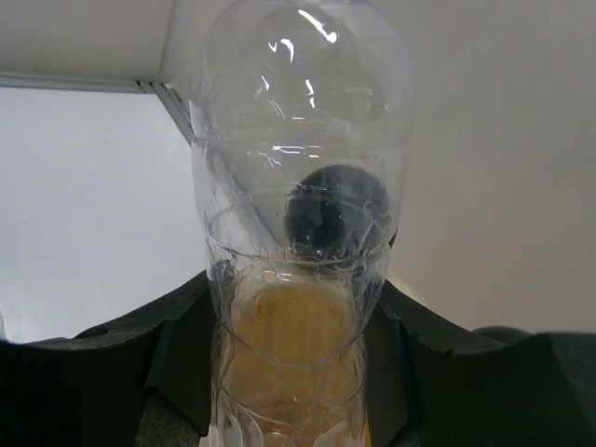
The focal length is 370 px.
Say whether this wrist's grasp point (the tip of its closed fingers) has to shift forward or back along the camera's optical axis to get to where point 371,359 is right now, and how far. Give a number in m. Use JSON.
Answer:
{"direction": "back", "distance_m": 0.038}

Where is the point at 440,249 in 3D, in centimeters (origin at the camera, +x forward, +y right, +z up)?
(47.6, 17.6, -3.7)

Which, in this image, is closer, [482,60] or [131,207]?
[482,60]

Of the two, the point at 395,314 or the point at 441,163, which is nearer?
the point at 395,314

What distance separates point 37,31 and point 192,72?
0.28m

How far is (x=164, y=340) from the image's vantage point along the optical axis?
0.261 feet

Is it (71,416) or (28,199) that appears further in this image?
(28,199)

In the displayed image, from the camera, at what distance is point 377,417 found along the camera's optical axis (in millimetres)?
100

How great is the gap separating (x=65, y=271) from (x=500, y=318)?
561mm

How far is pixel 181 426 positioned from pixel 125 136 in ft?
2.35

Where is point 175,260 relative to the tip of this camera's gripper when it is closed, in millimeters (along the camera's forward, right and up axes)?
(426, -201, -43)

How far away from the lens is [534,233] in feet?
1.31

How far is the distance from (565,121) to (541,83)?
46 mm

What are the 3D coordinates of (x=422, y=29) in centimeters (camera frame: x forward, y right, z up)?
(44.3, 14.2, 23.4)

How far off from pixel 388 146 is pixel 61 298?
465 mm

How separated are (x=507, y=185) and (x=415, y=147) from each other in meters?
0.12

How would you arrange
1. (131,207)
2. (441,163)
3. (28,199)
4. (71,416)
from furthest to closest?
(131,207) → (28,199) → (441,163) → (71,416)

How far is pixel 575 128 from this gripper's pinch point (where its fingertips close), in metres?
0.36

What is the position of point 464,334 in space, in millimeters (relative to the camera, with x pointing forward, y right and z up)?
(76, 33, -24)

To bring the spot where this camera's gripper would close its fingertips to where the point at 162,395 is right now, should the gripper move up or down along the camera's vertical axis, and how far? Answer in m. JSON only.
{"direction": "down", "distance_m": 0.019}

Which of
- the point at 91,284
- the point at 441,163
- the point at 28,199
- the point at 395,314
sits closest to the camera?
the point at 395,314

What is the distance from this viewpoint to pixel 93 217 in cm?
55.5

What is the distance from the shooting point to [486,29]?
1.301ft

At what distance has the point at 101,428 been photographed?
0.201 ft

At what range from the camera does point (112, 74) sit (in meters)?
0.82

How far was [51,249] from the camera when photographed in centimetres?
49.5

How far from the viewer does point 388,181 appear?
495 millimetres
